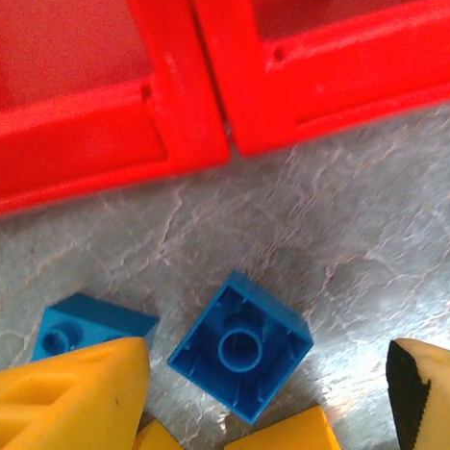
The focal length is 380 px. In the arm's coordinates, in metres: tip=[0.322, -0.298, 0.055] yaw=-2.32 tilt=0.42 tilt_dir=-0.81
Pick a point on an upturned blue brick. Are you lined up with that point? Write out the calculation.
Upturned blue brick: at (240, 347)
Spot straight below the gripper: (261, 331)
Error right in the picture ~ -0.006 m
Error up in the picture ~ -0.007 m
Picture right, in the arm's axes = (cos(yaw), sin(yaw)) = (cos(-2.32), sin(-2.32)) = (-0.681, -0.732)
Picture up, in the arm's axes = (-sin(yaw), cos(yaw)) = (0.732, -0.681)
Move = error right * picture right + error up * picture up = -0.006 * (-0.681, -0.732) + (-0.007) * (0.732, -0.681) = (-0.001, 0.009) m
Goal = tip + move = (0.322, -0.298) + (-0.001, 0.009) = (0.321, -0.289) m
Distance to move = sqrt((-0.001)**2 + 0.009**2) = 0.009 m
Lined up (within 0.02 m)? 0.009 < 0.02, so yes
